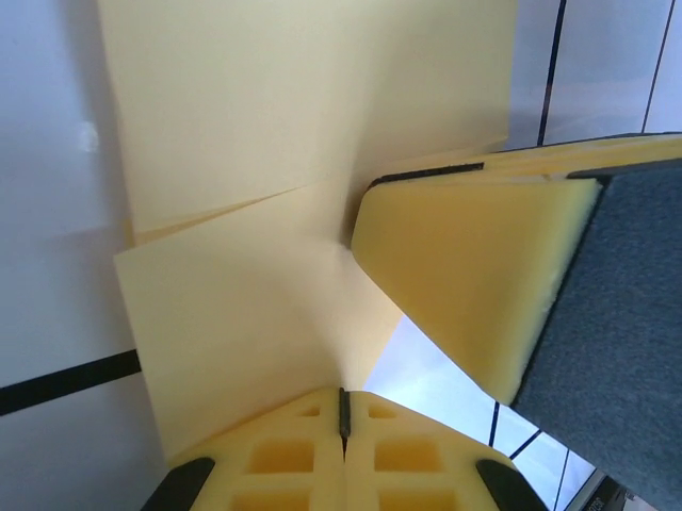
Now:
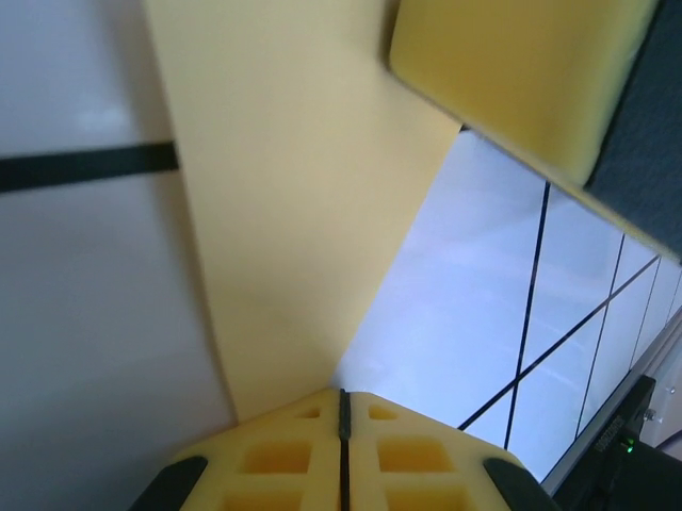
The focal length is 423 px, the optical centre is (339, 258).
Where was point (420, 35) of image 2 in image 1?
[375, 233]
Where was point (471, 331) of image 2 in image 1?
hidden
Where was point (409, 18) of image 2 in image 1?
[367, 215]
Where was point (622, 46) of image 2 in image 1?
[535, 301]
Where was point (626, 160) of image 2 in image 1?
[543, 388]
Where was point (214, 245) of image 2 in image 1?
[175, 423]
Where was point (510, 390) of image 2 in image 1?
hidden
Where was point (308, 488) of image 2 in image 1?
on the gripper
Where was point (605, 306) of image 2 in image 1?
hidden
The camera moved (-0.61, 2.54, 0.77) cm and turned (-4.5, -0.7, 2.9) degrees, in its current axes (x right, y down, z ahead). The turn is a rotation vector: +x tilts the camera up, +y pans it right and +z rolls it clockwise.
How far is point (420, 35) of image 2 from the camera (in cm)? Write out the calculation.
Match in image 1: (375, 233)
Lens distortion: small
With the camera's turn undone = (375, 233) rotated by (4.5, 0.7, -2.9) degrees = (378, 197)
Parallax in y = 197 − 35 = 162 px
Pixels from centre = 197 − 258 = -61 px
Depth = (focal length × move down − pixels from centre × move ahead) / parallax = (423 × 2.54 − (-61) × 0.77) / 162 = (1074.42 − (-46.97)) / 162 = 1121.39 / 162 = 6.9 cm
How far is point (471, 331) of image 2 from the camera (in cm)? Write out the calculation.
Match in image 1: hidden, so can't triangulate
Estimated depth ≈ 13.0 cm
